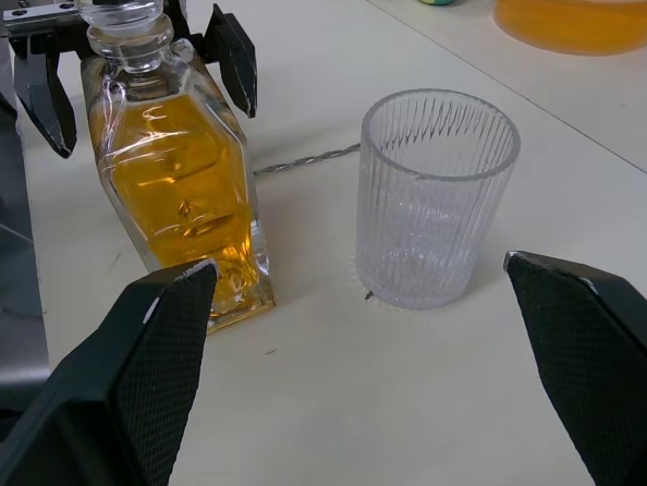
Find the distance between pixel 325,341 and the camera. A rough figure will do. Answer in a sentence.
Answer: Relative to the camera, pixel 325,341 sits at a depth of 22 centimeters.
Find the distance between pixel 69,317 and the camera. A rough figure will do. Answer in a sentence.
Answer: Relative to the camera, pixel 69,317 sits at a depth of 23 centimeters.
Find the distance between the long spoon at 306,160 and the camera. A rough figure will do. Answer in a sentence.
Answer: Relative to the camera, the long spoon at 306,160 sits at a depth of 31 centimeters.
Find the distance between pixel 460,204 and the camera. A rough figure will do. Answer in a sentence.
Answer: Relative to the camera, pixel 460,204 sits at a depth of 17 centimeters.
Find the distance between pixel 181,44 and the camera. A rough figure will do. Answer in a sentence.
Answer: Relative to the camera, pixel 181,44 sits at a depth of 17 centimeters.
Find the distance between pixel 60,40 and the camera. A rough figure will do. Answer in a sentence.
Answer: Relative to the camera, pixel 60,40 sits at a depth of 19 centimeters.
